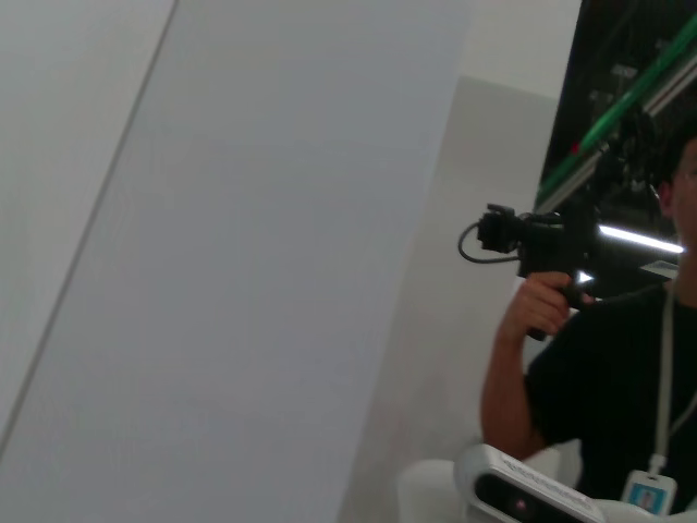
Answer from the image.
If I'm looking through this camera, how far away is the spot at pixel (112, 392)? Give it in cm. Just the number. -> 74.5
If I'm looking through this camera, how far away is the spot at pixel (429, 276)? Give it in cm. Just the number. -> 146.7
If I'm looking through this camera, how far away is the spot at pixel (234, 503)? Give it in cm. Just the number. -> 73.3
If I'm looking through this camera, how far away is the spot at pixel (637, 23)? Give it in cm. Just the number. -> 305.4
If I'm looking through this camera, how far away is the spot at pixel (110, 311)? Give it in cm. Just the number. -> 76.2
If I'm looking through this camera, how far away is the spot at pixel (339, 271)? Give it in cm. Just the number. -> 79.2
